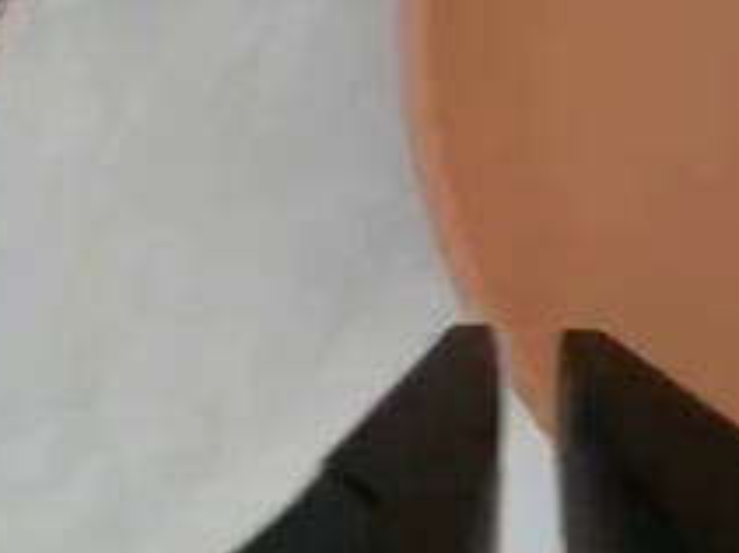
Depth of the spot at (99, 309) from the viewer?
A: 159.0 centimetres
B: 93.5 centimetres
C: 55.0 centimetres
D: 32.4 centimetres
Answer: D
Depth of the spot at (194, 124) from the viewer?
A: 68.9 centimetres
B: 31.5 centimetres
Answer: B
Depth of the spot at (432, 449) from the viewer?
A: 7.8 centimetres
B: 11.9 centimetres
C: 3.4 centimetres
D: 5.2 centimetres
Answer: A
Depth of the spot at (113, 173) from the viewer?
A: 18.3 centimetres
B: 32.1 centimetres
Answer: B
